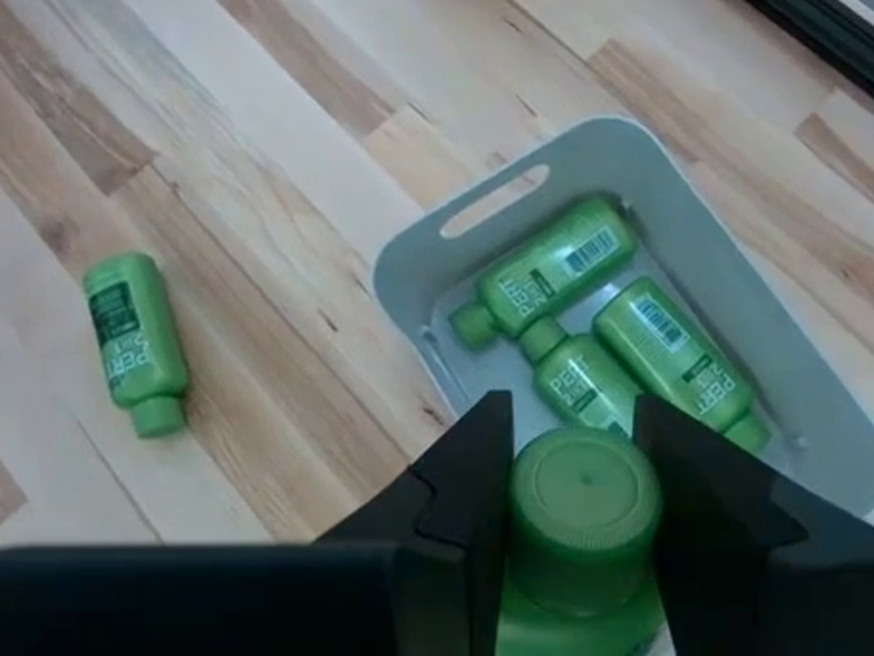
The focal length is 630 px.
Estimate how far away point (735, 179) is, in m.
0.349
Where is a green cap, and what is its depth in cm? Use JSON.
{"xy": [156, 413], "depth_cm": 31.8}
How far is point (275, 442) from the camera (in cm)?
33.2
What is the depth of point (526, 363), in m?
0.330
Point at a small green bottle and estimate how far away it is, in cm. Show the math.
Pixel: (666, 350)
Edges: (613, 298), (761, 446)
Size in pixels = √((761 − 613)² + (446 − 298)²) = 209 px
Physical size ≈ 9.8 cm
Depth = focal length × physical size ÷ size in pixels = 630 × 9.8 ÷ 209 = 29.5 cm
